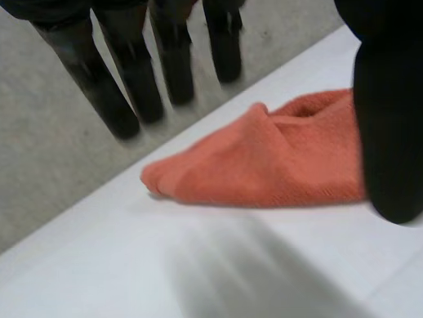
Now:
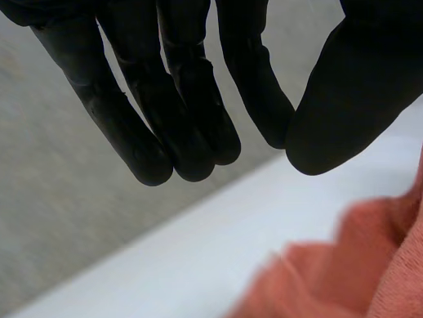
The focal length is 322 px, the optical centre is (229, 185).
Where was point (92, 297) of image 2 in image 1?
[63, 238]
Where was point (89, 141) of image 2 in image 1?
[41, 67]
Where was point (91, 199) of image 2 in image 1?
[54, 136]
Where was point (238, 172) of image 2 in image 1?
[219, 98]
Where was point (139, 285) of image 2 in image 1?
[110, 221]
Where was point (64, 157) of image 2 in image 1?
[14, 87]
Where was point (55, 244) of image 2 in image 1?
[20, 187]
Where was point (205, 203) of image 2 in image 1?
[183, 134]
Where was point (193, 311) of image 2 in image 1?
[164, 240]
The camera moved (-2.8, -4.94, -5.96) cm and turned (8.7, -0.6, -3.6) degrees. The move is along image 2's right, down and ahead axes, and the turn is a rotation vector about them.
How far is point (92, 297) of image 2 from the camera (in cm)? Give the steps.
Match in image 1: (63, 238)
Lens distortion: small
Without the rotation = (63, 238) rotated by (-8.7, 0.6, 3.6) degrees = (57, 278)
Parallax in x = 57 − 92 = -35 px
Pixels from centre = 57 − 229 = -172 px
Depth = (focal length × move right − pixels from centre × move ahead) / parallax = (322 × (-2.8) − (-172) × (-5.96)) / (-35) = (-901.6 − 1025.12) / (-35) = -1926.72 / (-35) = 55.0 cm
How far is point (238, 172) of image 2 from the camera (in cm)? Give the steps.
Match in image 1: (219, 98)
Lens distortion: small
Without the rotation = (219, 98) rotated by (-8.7, 0.6, 3.6) degrees = (226, 148)
Parallax in y = 148 − 172 = -24 px
Pixels from centre = 148 − 185 = -37 px
Depth = (focal length × move down − pixels from centre × move ahead) / parallax = (322 × (-4.94) − (-37) × (-5.96)) / (-24) = (-1590.68 − 220.52) / (-24) = -1811.2 / (-24) = 75.5 cm
